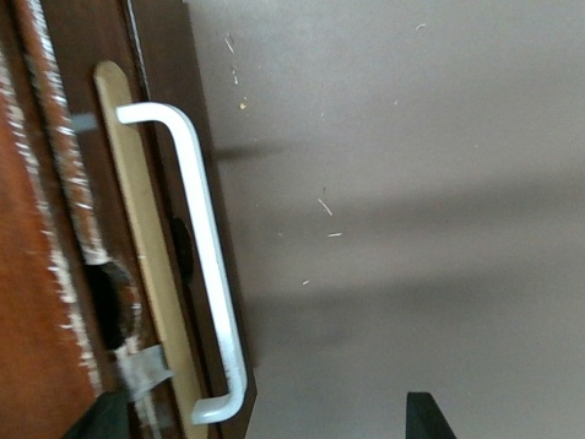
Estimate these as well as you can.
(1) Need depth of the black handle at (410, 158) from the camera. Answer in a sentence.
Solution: I don't see the black handle anywhere in the frame.
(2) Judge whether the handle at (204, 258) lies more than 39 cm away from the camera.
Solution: Nope
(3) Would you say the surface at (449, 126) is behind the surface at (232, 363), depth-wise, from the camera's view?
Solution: Yep
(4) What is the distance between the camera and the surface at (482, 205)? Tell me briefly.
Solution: About 36.7 cm from the camera.
